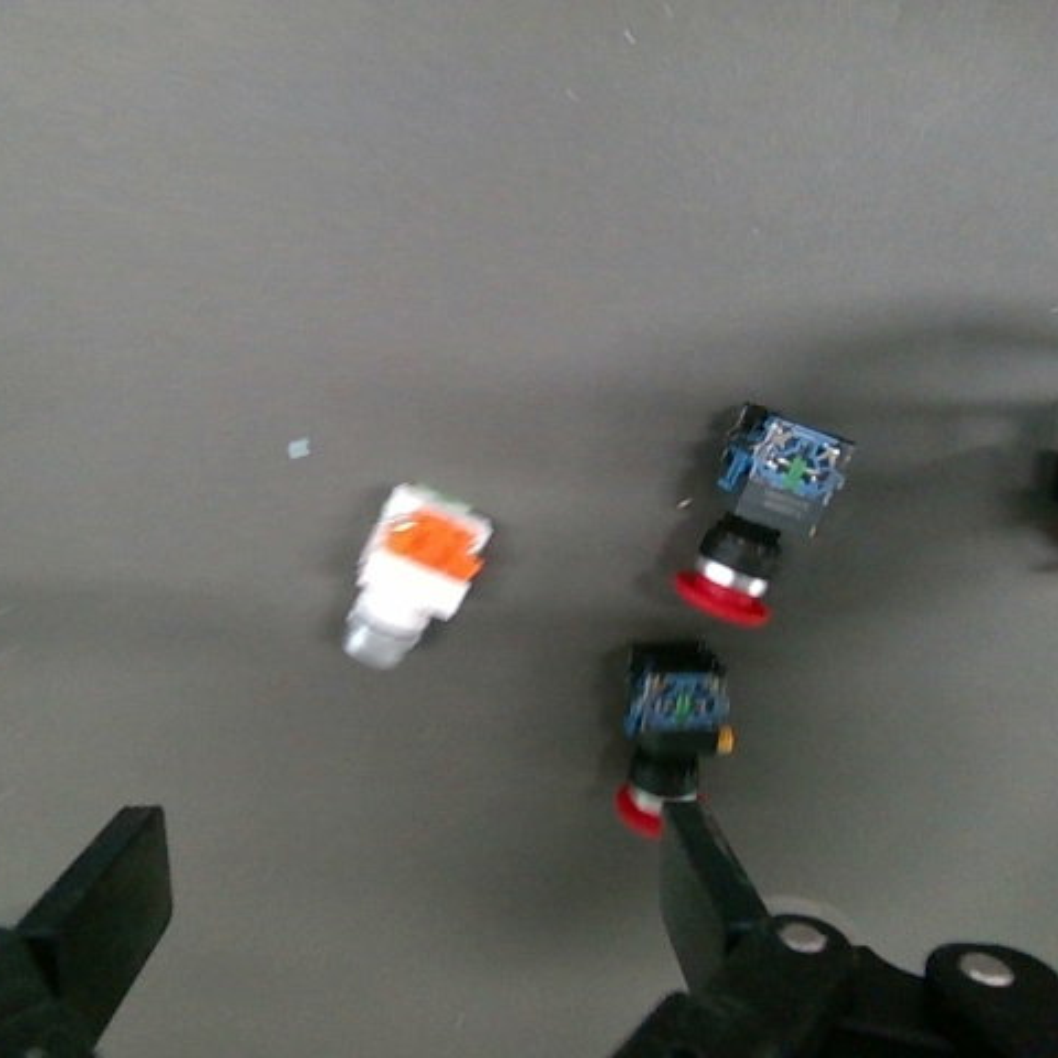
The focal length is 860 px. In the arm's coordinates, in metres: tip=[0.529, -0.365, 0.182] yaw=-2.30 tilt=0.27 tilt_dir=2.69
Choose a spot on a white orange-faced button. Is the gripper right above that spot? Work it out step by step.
White orange-faced button: at (417, 569)
Going straight down, the gripper lands at: (409, 571)
Error right in the picture ~ 0.002 m
Error up in the picture ~ 0.001 m
Picture right, in the arm's axes = (cos(yaw), sin(yaw)) = (cos(-2.30), sin(-2.30)) = (-0.666, -0.746)
Picture up, in the arm's axes = (-sin(yaw), cos(yaw)) = (0.746, -0.666)
Move = error right * picture right + error up * picture up = 0.002 * (-0.666, -0.746) + 0.001 * (0.746, -0.666) = (-0.001, -0.002) m
New position = tip + move = (0.529, -0.365) + (-0.001, -0.002) = (0.528, -0.367) m
Distance to move = sqrt((-0.001)**2 + (-0.002)**2) = 0.002 m
Lined up (within 0.02 m)? 0.002 < 0.02, so yes
